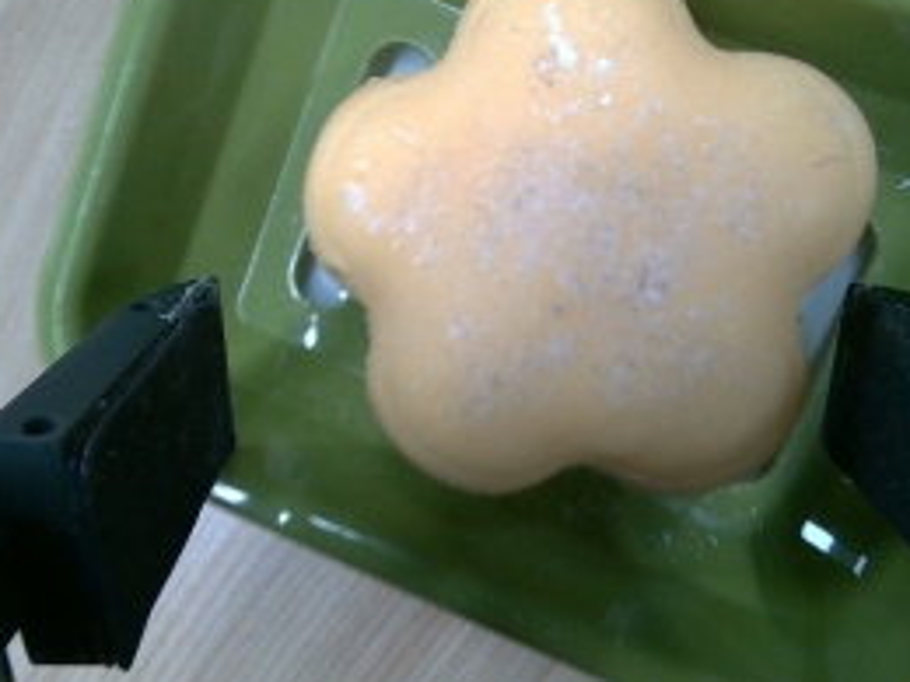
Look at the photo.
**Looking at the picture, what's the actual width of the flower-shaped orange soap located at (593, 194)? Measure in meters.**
0.055 meters

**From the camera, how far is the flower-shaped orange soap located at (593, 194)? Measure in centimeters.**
7.5 centimeters

